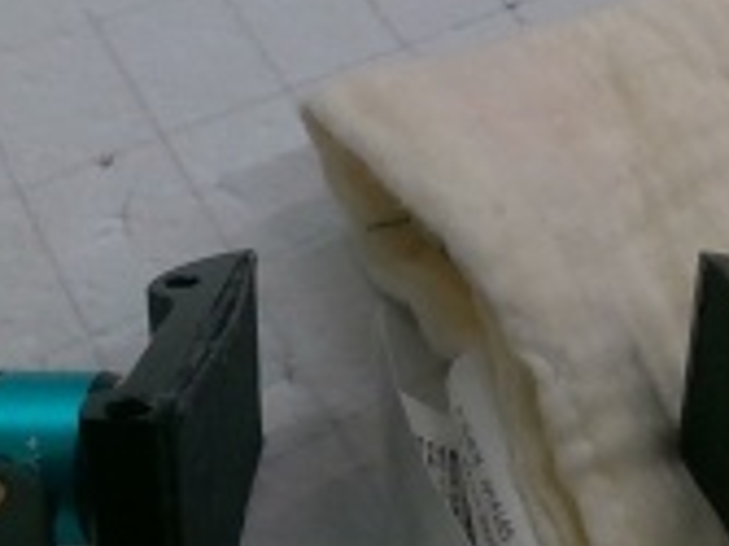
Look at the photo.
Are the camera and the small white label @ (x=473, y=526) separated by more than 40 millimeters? Yes
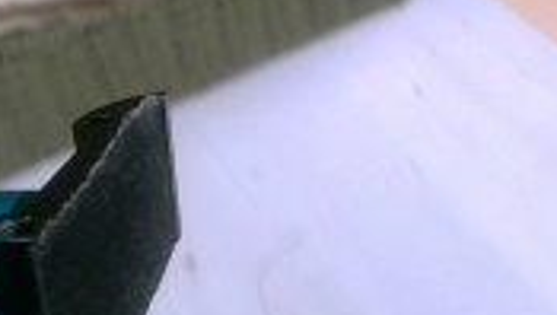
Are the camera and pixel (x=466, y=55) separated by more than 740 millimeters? No
